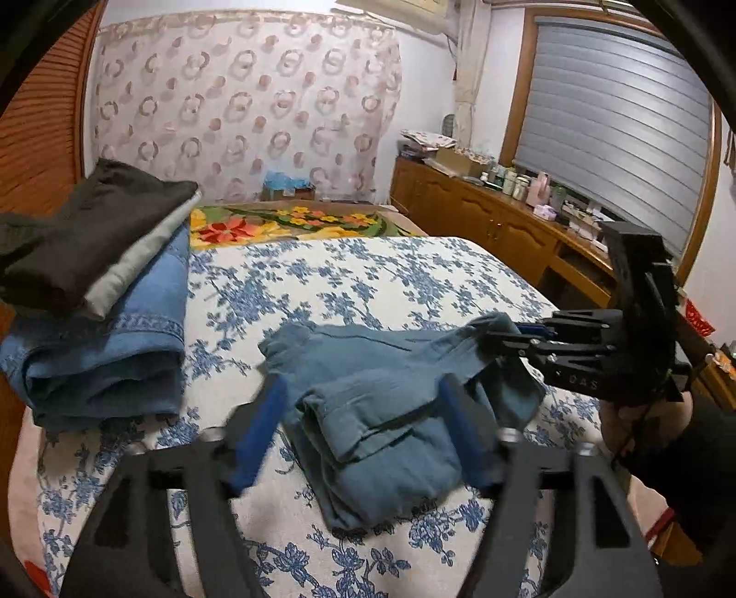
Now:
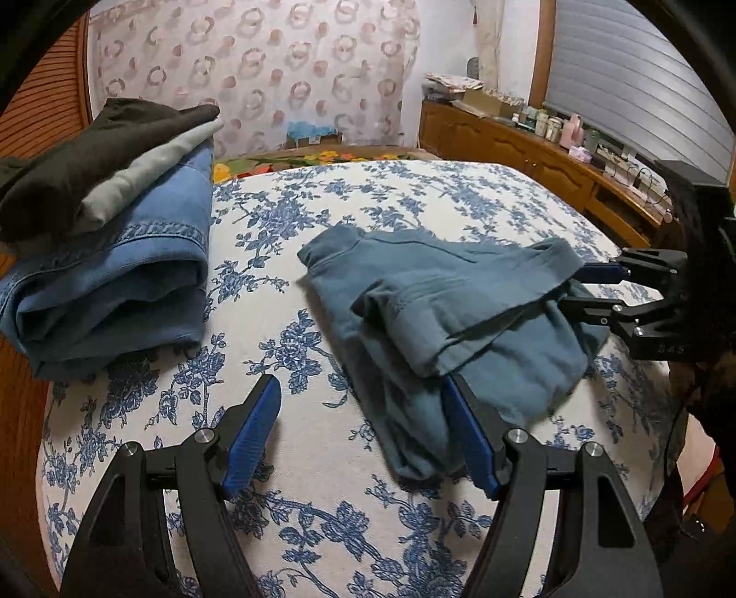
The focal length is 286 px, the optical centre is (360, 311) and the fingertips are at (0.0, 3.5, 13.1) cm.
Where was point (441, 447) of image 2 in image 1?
[364, 508]
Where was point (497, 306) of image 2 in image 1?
[416, 401]
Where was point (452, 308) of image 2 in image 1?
[372, 408]
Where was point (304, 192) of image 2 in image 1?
[268, 273]
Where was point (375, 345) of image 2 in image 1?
[311, 435]
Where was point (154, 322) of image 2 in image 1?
[141, 394]
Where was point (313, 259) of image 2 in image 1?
[270, 353]
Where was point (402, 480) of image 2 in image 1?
[334, 530]
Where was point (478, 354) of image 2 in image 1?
[398, 440]
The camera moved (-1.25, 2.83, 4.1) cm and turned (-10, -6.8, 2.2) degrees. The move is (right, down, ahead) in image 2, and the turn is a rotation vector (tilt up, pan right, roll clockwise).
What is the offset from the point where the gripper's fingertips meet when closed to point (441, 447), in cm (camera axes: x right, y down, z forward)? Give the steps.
In image 1: (364, 508)
Lens distortion: too large to triangulate
Estimated depth: about 10.0 cm
Right of the camera: about 3.2 cm
Down from the camera: about 5.3 cm
Offset = (right, down, depth) - fingertips = (3.2, 5.3, 10.0) - (0.0, 3.5, 13.1) = (3.2, 1.8, -3.1) cm
Would closing now pinch that exact spot? maybe
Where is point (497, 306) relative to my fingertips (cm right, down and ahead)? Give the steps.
In image 1: (416, 401)
Lens distortion: too large to triangulate
Estimated depth: about 11.8 cm
Right of the camera: about 6.2 cm
Down from the camera: about -0.2 cm
Offset = (right, down, depth) - fingertips = (6.2, -0.2, 11.8) - (0.0, 3.5, 13.1) = (6.2, -3.7, -1.3) cm
Would closing now pinch that exact spot? no
